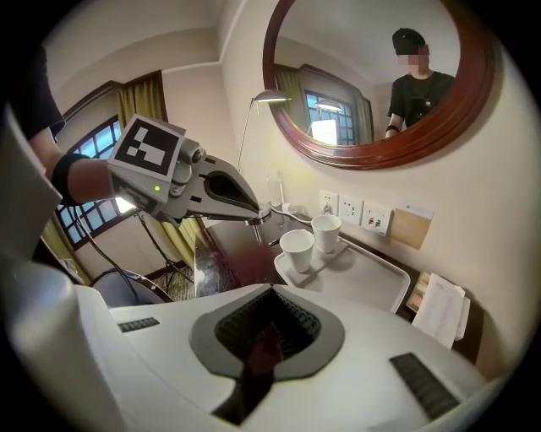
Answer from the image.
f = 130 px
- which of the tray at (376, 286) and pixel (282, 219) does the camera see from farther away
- pixel (282, 219)
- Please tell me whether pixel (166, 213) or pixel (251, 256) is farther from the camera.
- pixel (251, 256)
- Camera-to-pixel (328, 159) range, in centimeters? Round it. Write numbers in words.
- thirty-eight centimetres
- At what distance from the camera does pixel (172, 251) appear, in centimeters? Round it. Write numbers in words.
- one hundred twenty-eight centimetres
